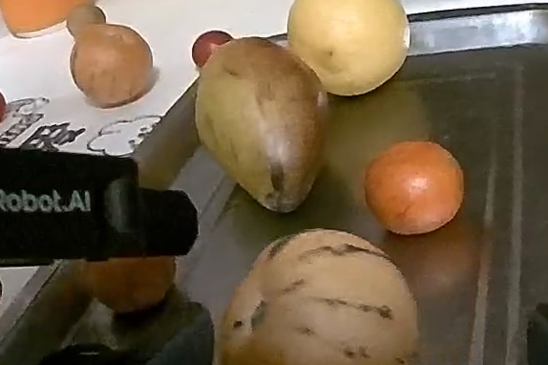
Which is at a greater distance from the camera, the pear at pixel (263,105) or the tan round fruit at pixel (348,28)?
the tan round fruit
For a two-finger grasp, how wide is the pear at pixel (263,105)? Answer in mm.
61 mm
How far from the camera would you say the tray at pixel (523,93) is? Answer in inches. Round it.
12 in
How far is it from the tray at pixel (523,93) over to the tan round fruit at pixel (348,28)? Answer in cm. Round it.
8 cm
